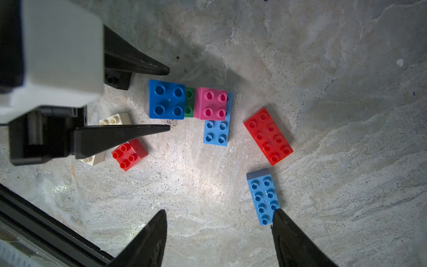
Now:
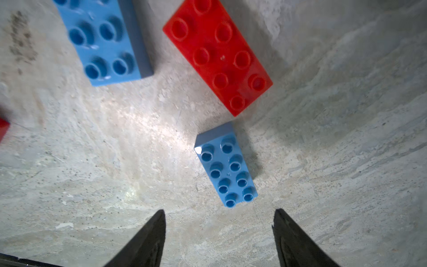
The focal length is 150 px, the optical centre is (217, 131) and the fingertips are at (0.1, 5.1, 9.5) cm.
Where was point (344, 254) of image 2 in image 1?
out of view
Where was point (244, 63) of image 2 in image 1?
[280, 140]
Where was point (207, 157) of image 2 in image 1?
[255, 187]
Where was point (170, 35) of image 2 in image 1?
[247, 126]
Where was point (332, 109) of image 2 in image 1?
[330, 168]
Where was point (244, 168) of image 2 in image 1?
[275, 198]
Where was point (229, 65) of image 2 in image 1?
[271, 141]
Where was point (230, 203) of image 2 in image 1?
[264, 222]
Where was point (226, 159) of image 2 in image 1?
[265, 190]
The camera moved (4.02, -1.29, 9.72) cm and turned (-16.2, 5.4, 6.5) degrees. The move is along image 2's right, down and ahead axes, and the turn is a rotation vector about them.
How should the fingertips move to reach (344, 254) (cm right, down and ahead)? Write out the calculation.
Same point in image 1: out of view, so can't triangulate
Estimated depth ≈ 20.0 cm
Right of the camera ≈ 16.9 cm
Down from the camera ≈ 15.4 cm
From the fingertips = (right, down, depth) - fingertips = (16.9, 15.4, 20.0) - (0.1, 5.1, 9.5) = (16.8, 10.3, 10.5) cm
Between the fingers? no
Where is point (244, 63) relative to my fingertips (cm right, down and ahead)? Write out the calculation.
Same point in image 1: (280, 140)
Lens distortion: small, but non-square pixels can throw off triangulation
Estimated depth ≈ 8.5 cm
Right of the camera ≈ 1.5 cm
Down from the camera ≈ -3.6 cm
From the fingertips = (right, down, depth) - fingertips = (1.5, -3.6, 8.5) - (0.1, 5.1, 9.5) = (1.4, -8.7, -1.0) cm
Between the fingers? no
